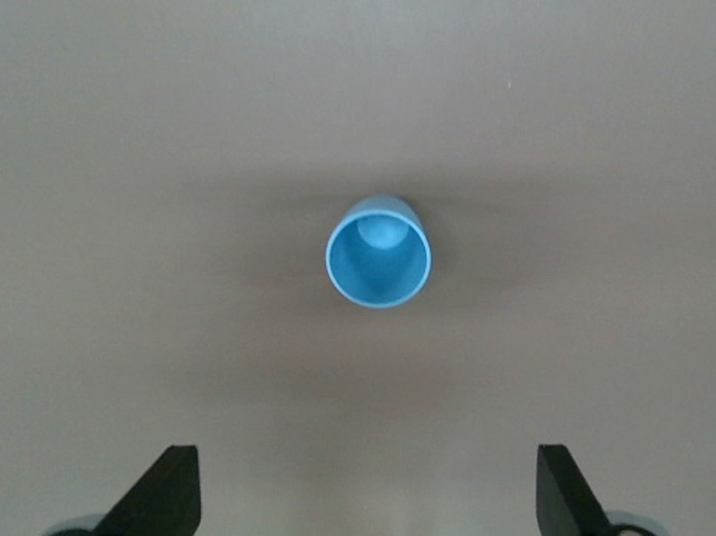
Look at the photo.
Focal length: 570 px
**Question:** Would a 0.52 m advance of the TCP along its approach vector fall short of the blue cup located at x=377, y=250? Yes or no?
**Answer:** No

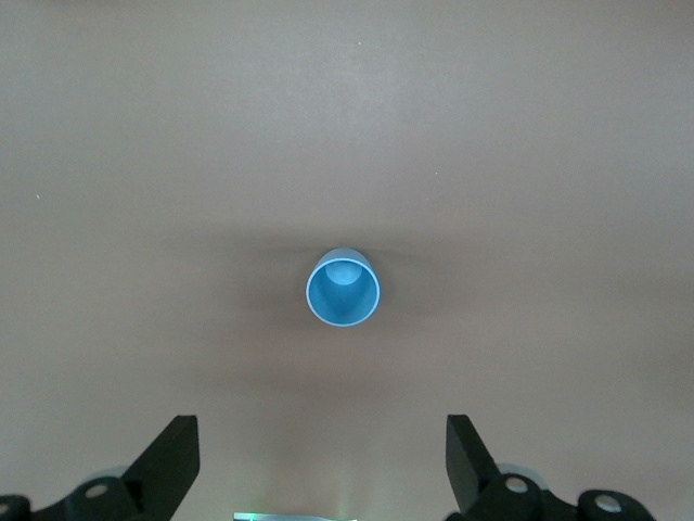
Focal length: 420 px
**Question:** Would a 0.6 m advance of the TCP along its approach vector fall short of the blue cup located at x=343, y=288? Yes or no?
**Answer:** No

